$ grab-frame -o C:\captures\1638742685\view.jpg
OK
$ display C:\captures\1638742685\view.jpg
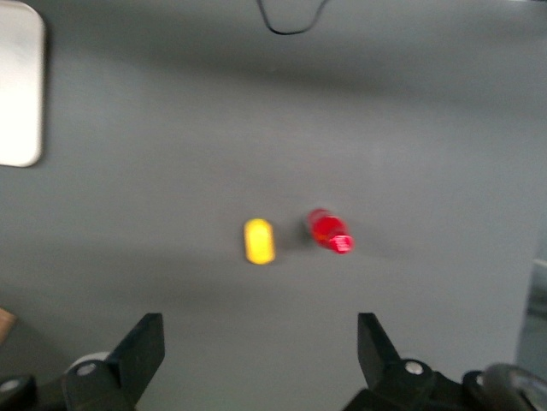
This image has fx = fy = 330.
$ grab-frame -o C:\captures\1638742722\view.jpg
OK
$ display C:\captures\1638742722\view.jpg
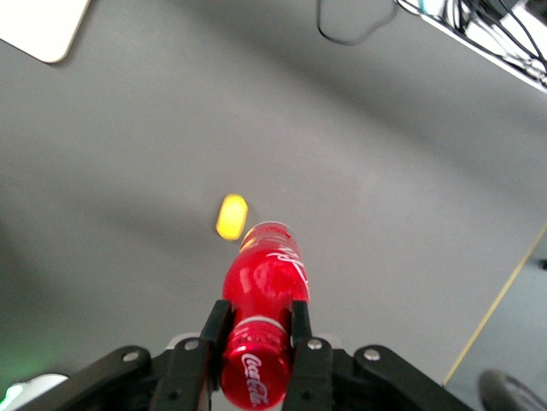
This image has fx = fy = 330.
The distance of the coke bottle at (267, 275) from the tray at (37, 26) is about 0.680 metres.
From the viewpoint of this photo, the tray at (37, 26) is 0.569 metres away.
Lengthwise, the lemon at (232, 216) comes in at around 0.081 metres.
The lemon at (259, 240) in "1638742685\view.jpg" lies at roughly 0.554 metres from the camera.
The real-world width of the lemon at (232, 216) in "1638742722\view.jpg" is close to 0.049 metres.
